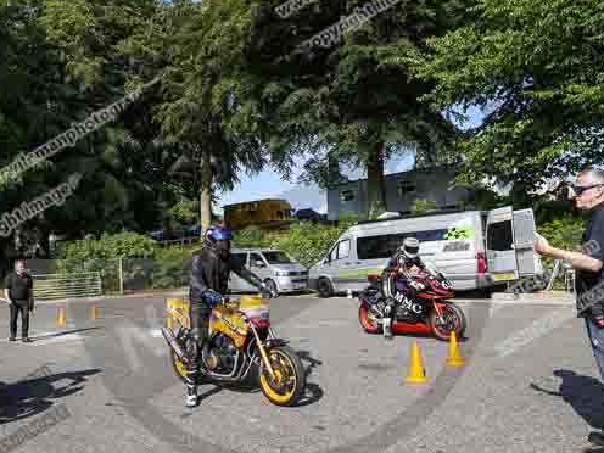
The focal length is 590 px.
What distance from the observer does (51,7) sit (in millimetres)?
37275

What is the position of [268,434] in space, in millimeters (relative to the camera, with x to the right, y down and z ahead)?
(-291, 1802, 5038)

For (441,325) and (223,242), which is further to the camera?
(441,325)

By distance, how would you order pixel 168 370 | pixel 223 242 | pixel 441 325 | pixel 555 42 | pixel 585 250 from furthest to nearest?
pixel 555 42 → pixel 441 325 → pixel 168 370 → pixel 223 242 → pixel 585 250

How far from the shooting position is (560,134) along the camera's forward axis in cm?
2244

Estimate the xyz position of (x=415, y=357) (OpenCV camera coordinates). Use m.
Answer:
(1.35, 1.56, 7.02)

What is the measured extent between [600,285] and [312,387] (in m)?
3.51

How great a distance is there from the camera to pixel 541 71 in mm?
21892

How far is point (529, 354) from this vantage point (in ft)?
27.6

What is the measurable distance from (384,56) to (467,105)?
4.16 metres

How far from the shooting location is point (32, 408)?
6.10 metres

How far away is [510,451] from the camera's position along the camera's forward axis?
14.7 feet

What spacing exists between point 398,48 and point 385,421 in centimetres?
2311

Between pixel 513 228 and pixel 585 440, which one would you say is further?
pixel 513 228

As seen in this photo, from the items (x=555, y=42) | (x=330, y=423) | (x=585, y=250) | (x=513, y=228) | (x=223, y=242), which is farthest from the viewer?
(x=555, y=42)

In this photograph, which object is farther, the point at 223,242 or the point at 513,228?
the point at 513,228

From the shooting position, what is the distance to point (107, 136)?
35735 mm

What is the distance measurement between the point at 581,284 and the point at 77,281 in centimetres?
2459

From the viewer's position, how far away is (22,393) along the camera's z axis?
22.4 ft

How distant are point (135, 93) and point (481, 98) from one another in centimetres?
2140

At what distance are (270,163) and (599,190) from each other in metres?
29.1

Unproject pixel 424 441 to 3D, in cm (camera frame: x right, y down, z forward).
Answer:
(99, 175, 476)

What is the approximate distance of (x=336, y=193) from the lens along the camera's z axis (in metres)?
45.9
